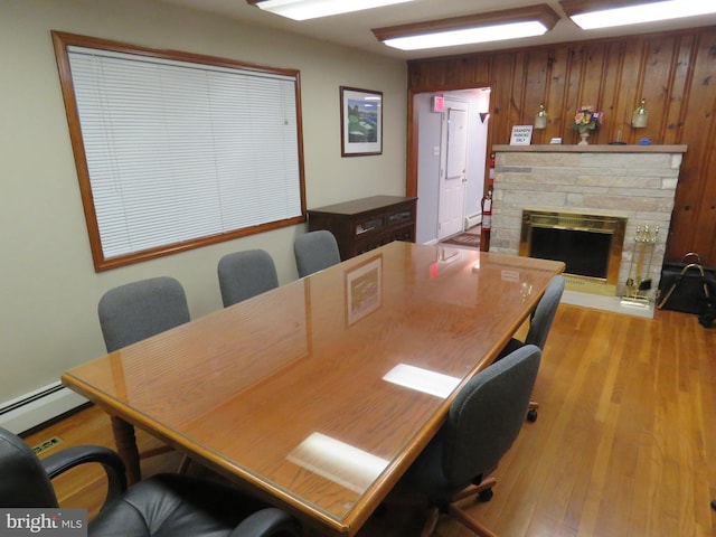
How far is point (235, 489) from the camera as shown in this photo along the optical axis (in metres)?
1.32

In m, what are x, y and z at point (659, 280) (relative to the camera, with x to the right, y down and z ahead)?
(2.74, 0.11, 3.89)

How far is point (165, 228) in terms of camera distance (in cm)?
288

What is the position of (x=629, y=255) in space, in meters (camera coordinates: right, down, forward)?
(2.53, -0.12, 3.99)

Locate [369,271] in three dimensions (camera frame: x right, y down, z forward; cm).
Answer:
(7, 2, 247)

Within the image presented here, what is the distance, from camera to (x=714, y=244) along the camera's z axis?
3.92 meters

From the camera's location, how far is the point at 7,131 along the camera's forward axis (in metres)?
2.11

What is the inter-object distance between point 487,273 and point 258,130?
216 cm

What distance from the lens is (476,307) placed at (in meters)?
1.92

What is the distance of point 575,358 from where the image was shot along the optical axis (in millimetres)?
3006

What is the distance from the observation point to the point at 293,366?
1.43m

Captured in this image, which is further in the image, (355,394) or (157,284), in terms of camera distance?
(157,284)

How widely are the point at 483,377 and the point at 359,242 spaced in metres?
2.73

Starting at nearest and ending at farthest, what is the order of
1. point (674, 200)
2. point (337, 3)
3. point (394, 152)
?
point (337, 3) < point (674, 200) < point (394, 152)

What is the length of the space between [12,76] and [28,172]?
461 millimetres

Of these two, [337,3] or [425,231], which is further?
[425,231]

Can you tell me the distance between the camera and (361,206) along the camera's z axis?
4094 millimetres

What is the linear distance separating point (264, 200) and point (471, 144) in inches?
174

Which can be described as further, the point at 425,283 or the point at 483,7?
the point at 483,7

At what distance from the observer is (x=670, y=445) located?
213 centimetres

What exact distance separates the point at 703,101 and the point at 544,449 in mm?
3554

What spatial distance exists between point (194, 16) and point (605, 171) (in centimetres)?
365

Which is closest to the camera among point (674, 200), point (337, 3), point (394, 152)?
point (337, 3)
